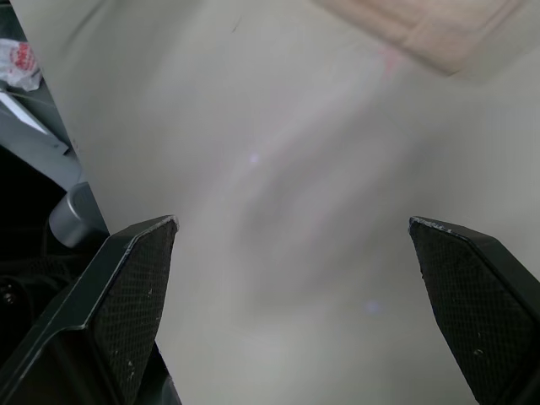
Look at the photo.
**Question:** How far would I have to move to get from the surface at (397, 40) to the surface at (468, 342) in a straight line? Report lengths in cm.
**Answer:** Around 15.9 cm, point to point.

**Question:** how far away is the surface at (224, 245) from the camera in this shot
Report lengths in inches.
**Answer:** I'd say 6.9 in.

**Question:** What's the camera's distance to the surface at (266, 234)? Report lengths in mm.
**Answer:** Close to 168 mm.

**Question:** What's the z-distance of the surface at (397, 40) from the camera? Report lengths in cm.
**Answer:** The depth is 17.6 cm.

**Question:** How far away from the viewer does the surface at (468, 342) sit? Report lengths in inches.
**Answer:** It's 2.8 in away.

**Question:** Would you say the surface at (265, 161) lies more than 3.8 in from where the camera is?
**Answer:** yes

